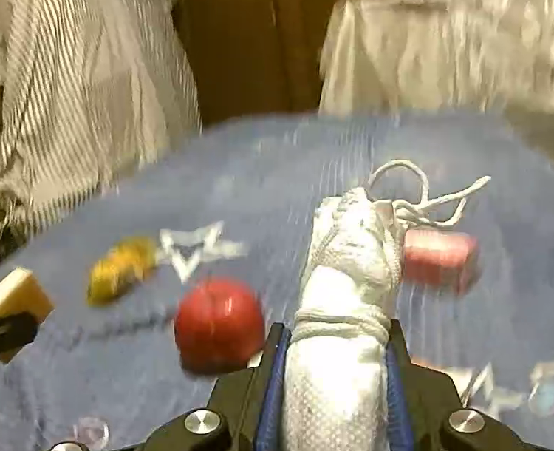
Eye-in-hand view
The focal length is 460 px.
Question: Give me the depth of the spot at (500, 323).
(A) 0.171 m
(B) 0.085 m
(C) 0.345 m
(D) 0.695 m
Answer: C

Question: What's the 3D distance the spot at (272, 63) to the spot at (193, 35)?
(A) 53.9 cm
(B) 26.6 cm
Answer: A

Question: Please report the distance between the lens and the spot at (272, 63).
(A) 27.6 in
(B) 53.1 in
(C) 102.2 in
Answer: C

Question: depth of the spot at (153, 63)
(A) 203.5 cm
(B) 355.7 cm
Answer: A

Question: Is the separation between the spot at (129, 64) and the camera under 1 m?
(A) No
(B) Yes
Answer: A

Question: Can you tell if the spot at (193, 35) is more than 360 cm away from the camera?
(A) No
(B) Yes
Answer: A

